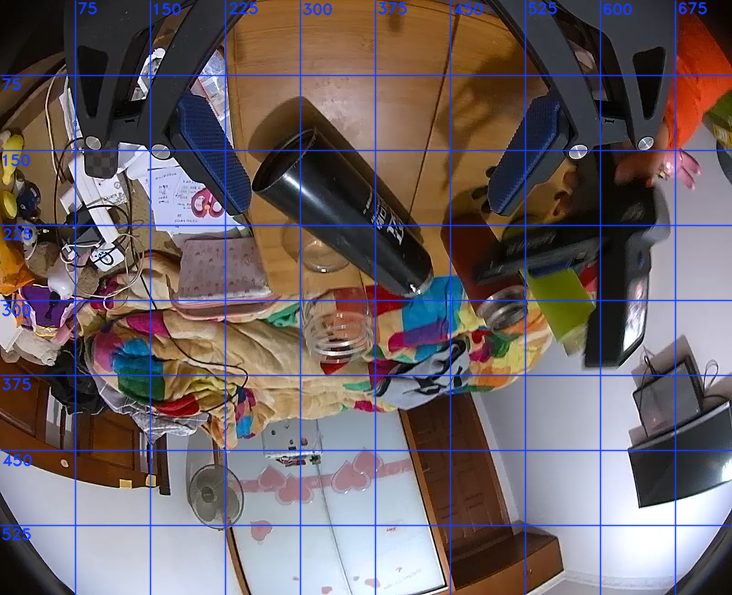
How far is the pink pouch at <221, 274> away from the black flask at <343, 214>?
Approx. 33.4 cm
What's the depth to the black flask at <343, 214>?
Approx. 20.0 cm
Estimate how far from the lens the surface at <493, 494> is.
Approx. 214.7 cm
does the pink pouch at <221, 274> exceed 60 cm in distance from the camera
No
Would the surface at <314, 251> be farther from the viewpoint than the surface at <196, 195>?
No
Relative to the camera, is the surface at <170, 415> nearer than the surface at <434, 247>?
No
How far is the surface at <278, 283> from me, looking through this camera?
Approx. 35.1 cm
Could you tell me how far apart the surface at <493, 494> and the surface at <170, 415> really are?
Approx. 297.0 cm
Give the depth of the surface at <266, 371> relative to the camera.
Approx. 59.5 cm
